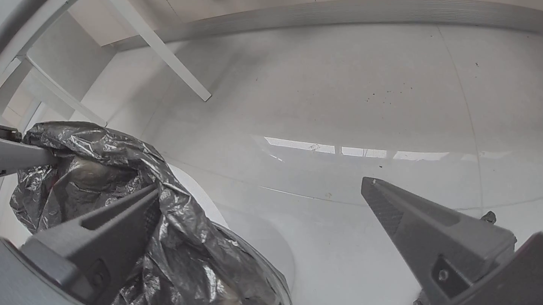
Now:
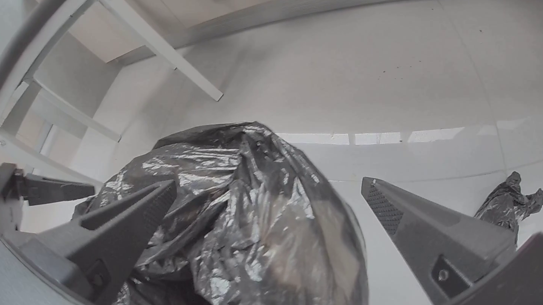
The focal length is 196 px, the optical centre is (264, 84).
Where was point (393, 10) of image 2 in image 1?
[391, 32]
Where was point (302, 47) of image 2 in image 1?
[296, 58]
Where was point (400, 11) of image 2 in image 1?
[399, 33]
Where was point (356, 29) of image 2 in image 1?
[352, 47]
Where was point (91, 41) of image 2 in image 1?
[88, 23]
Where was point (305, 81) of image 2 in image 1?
[293, 94]
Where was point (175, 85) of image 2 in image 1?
[166, 79]
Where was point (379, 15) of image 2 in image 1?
[376, 35]
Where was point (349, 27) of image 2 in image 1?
[345, 43]
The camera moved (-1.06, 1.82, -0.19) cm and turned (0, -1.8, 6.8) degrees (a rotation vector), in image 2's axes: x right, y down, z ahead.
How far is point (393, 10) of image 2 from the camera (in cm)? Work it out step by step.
Same point in image 1: (391, 32)
Lens distortion: too large to triangulate
Depth ≈ 44.4 cm
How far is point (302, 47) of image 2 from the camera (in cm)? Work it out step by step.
Same point in image 1: (296, 58)
Lens distortion: small
Corrected for the turn = (296, 58) rotated by (0, 1.8, -6.8) degrees = (299, 54)
Disparity in y = 54 - 47 = 7 px, too small to triangulate
Depth ≈ 50.6 cm
